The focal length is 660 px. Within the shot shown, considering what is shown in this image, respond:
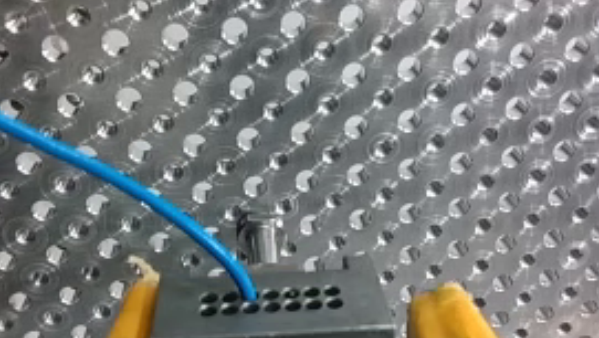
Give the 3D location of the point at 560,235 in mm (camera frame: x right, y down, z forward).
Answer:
(113, 29, 290)

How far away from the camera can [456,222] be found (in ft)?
0.918

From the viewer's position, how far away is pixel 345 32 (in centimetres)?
24.0

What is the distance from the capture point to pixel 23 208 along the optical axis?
0.823 ft

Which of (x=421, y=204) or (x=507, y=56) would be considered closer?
(x=507, y=56)

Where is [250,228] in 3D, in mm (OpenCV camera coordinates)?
(-19, 23, 252)

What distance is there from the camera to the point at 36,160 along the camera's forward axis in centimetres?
24.5

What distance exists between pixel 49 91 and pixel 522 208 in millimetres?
192

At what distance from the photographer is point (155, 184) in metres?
0.257

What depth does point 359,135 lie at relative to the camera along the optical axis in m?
0.259

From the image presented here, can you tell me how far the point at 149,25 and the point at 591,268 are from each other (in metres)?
0.218

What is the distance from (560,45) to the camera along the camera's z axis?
0.827ft

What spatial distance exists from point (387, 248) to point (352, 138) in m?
0.054

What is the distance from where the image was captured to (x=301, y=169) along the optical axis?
0.857 feet

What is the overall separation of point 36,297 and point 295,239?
10.8 centimetres

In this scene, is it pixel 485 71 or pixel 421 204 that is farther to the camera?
pixel 421 204

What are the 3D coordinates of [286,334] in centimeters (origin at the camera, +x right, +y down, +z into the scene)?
(-0.3, 3.1, 12.4)

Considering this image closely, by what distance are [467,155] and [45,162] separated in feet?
0.533

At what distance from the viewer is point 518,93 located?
25.9 centimetres

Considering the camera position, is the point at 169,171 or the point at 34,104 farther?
the point at 169,171

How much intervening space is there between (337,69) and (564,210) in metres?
0.119
